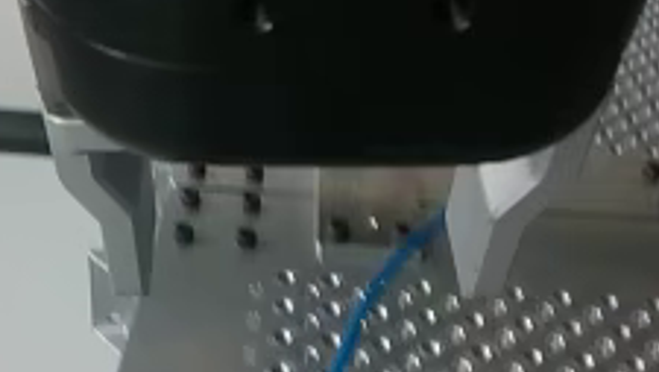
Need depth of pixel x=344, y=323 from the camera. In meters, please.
0.37 m, roughly.

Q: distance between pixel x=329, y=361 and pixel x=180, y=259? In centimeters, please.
Roughly 9 cm.

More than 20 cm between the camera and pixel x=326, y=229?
Yes

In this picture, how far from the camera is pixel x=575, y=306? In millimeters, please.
I'd say 394 mm.

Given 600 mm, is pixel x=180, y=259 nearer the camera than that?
Yes

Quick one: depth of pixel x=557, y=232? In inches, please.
Looks like 17 in.

